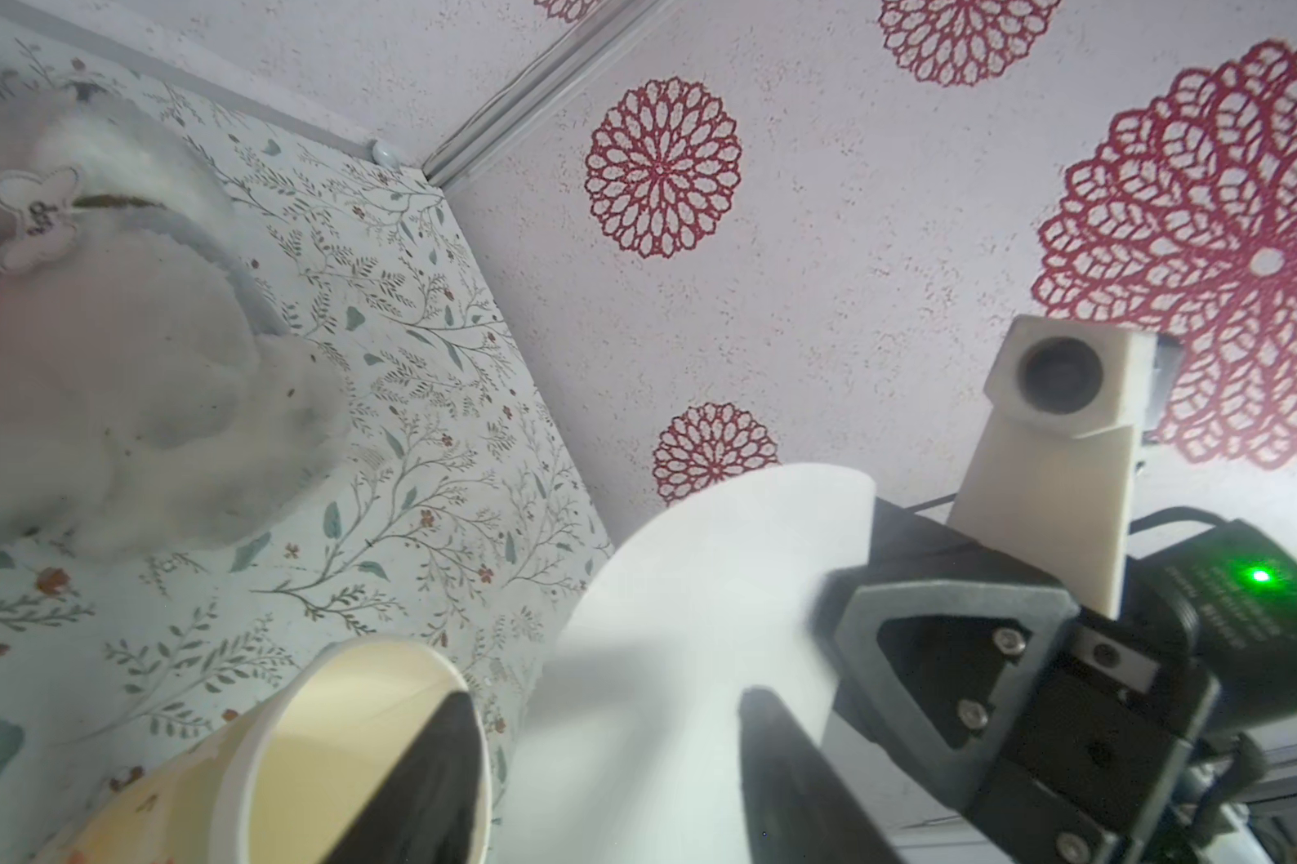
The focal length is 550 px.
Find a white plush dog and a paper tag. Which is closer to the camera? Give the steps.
White plush dog: at (146, 424), depth: about 20.3 cm
Paper tag: at (32, 196), depth: about 23.4 cm
Compare the depths: 20.3 < 23.4
Answer: white plush dog
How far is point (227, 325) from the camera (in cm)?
22.7
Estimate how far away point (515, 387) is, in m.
0.662
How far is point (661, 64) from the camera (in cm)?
68.6
